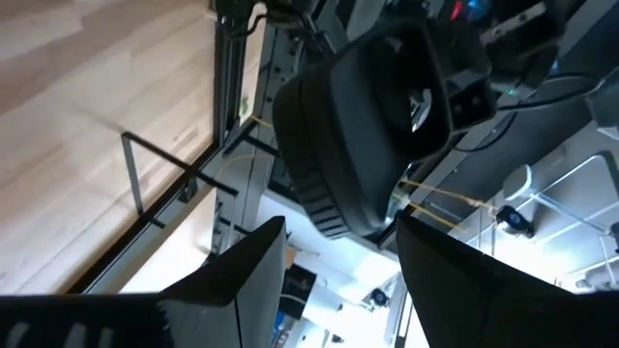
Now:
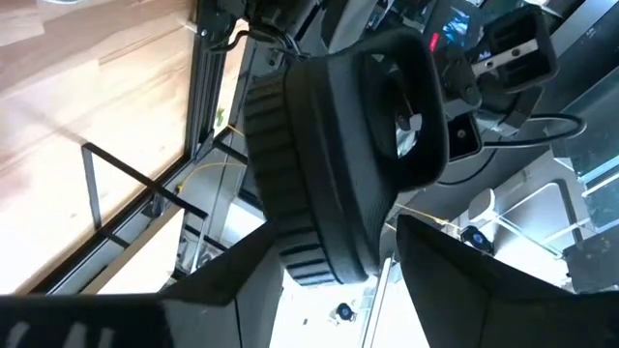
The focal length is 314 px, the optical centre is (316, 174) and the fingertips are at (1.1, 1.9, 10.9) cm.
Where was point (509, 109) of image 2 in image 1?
[525, 72]
